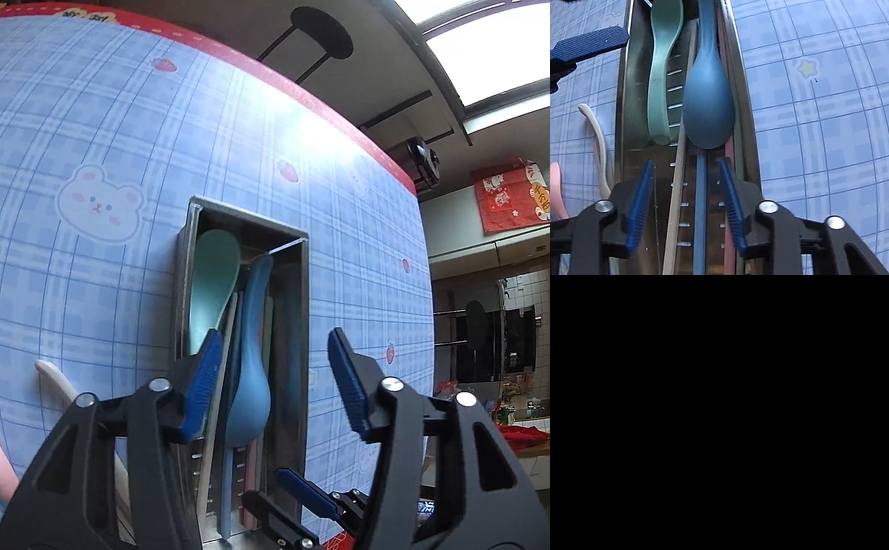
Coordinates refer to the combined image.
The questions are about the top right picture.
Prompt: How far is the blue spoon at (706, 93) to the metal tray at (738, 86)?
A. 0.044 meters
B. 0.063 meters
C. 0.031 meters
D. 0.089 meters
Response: C.

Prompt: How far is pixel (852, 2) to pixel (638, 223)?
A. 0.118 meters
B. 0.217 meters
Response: B.

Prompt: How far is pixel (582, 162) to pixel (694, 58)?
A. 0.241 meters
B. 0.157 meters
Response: B.

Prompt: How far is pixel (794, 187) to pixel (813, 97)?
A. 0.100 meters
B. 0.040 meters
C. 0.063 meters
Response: C.

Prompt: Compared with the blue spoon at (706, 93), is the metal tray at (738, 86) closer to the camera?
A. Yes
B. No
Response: A.

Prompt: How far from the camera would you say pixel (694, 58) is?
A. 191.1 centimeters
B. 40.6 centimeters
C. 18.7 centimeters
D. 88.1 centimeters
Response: C.

